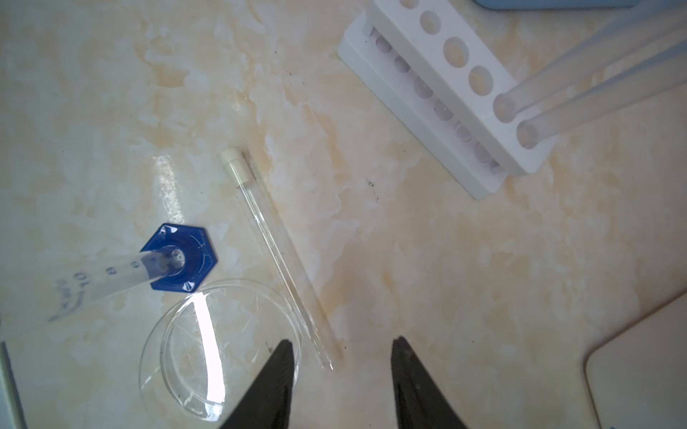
Prompt: From the tips of the fingers, how far is it to the white-capped test tube at (274, 252) (centimetres)? Round it. Reply in plain English.
Response: 9 centimetres, roughly.

Prompt: In order to align with the blue-based cylinder at (178, 258), should the arm translate left or right? Reply in plain English.
Response: Left.

Prompt: Can you tell how far the blue-based cylinder at (178, 258) is from the camera (centimetres)? Round it. Reply in plain English.
Response: Its depth is about 14 centimetres.

